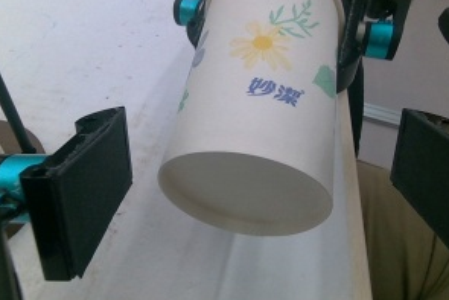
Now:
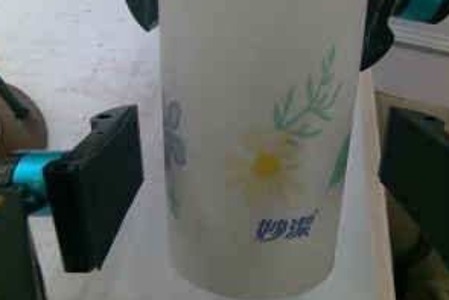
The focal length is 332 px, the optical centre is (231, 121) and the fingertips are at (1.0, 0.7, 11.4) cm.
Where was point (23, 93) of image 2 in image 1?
[32, 134]
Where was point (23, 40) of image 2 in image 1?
[37, 88]
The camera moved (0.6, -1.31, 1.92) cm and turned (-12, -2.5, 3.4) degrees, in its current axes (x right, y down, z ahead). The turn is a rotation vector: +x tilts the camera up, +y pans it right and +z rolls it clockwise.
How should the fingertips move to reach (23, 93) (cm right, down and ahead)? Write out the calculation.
Same point in image 1: (32, 134)
Lens distortion: small
With the camera's turn undone = (32, 134) rotated by (12, 2.5, -3.4) degrees = (48, 76)
Disparity in x = 48 - 23 = 25 px
Pixels from centre = 48 - 231 = -183 px
Depth = (focal length * move right - pixels from centre * move ahead) / disparity = (332 * 0.6 - (-183) * 1.92) / 25 = (199.2 - (-351.36)) / 25 = 550.56 / 25 = 22.0 cm
Right of the camera = (x - centre x) * depth / focal length = (23 - 231) * 22.0 / 332 = -13.8 cm
Down from the camera = (y - centre y) * depth / focal length = (93 - 121) * 22.0 / 332 = -1.9 cm
Offset = (right, down, depth) - fingertips = (-13.8, -1.9, 22.0) - (1.0, 0.7, 11.4) = (-14.8, -2.6, 10.6) cm
Between the fingers? no
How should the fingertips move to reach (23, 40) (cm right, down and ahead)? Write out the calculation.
Same point in image 1: (37, 88)
Lens distortion: small
With the camera's turn undone = (37, 88) rotated by (12, 2.5, -3.4) degrees = (45, 29)
Disparity in x = 45 - 23 = 22 px
Pixels from centre = 45 - 231 = -186 px
Depth = (focal length * move right - pixels from centre * move ahead) / disparity = (332 * 0.6 - (-186) * 1.92) / 22 = (199.2 - (-357.12)) / 22 = 556.32 / 22 = 25.3 cm
Right of the camera ≈ -16.0 cm
Down from the camera ≈ -6.3 cm
Offset = (right, down, depth) - fingertips = (-16.0, -6.3, 25.3) - (1.0, 0.7, 11.4) = (-17.0, -7.0, 13.9) cm
Between the fingers? no
